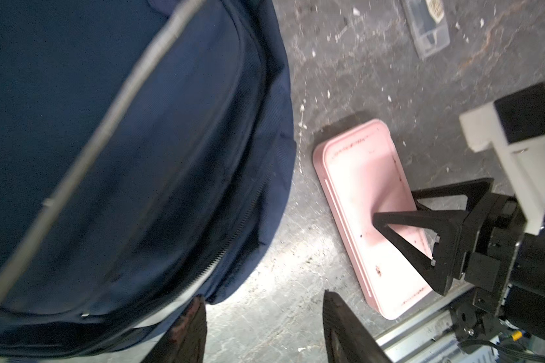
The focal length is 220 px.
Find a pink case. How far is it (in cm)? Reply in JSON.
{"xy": [359, 169], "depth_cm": 23.3}
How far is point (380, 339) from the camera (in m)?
0.276
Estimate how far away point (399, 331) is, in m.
0.282
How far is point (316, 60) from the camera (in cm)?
25.6
